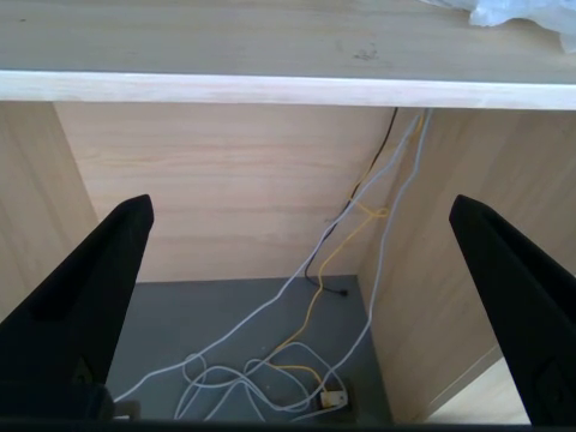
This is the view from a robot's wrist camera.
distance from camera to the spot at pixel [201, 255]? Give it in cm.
I'd estimate 121.1 centimetres.

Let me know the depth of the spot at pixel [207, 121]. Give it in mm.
I'd estimate 880 millimetres.

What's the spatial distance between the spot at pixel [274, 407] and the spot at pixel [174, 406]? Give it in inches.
Roughly 10.7 inches.

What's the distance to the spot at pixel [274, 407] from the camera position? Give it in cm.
I'd estimate 108.5 centimetres.

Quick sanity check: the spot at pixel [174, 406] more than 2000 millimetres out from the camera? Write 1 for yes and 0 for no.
0

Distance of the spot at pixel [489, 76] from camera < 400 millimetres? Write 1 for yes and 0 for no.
1

